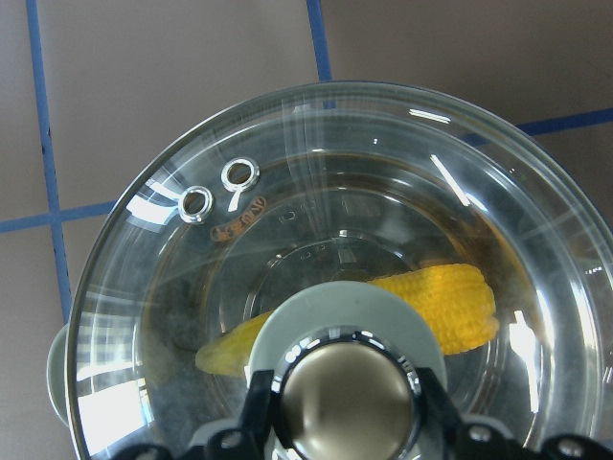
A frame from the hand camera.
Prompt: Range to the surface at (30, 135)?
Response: The z-distance from the camera to the surface at (30, 135) is 14.9 inches.

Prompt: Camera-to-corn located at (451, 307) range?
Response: The corn located at (451, 307) sits 9.0 inches from the camera.

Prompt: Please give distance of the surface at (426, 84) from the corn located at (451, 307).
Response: As the crow flies, the surface at (426, 84) to the corn located at (451, 307) is 7.3 inches.

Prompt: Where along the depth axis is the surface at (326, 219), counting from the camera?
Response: The surface at (326, 219) appears at a camera distance of 10.5 inches.

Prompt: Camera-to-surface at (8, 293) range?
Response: The range from the camera to the surface at (8, 293) is 14.8 inches.

